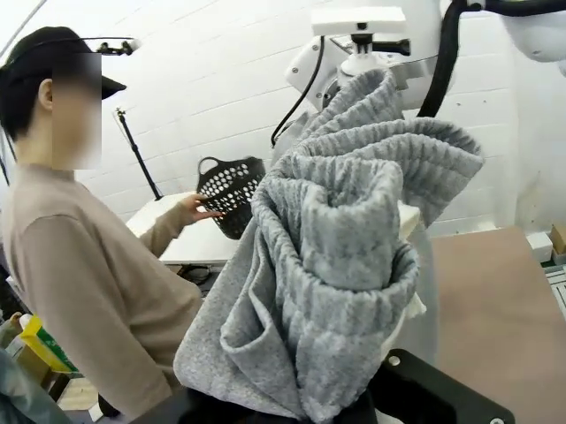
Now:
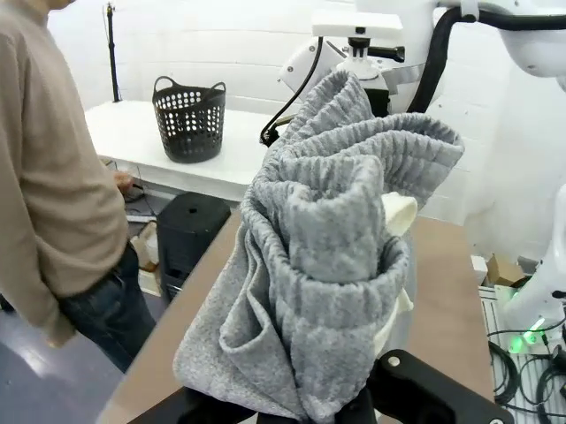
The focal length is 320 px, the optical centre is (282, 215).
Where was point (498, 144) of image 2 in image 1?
[523, 119]
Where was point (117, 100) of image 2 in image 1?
[158, 197]
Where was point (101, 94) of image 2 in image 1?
[141, 195]
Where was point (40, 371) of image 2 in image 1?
out of view
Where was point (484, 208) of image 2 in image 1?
[530, 184]
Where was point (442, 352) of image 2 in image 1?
[531, 356]
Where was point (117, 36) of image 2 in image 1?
[134, 135]
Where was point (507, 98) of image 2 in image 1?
[516, 72]
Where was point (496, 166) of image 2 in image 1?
[528, 141]
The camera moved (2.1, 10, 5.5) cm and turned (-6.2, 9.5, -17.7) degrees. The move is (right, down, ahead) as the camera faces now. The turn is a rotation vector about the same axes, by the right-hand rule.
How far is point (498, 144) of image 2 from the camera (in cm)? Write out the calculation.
Same point in image 1: (523, 119)
Lens distortion: too large to triangulate
Depth by eye ~ 137.7 cm
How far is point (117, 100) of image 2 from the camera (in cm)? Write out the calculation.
Same point in image 1: (158, 197)
Lens distortion: too large to triangulate
Depth by eye ~ 147.4 cm
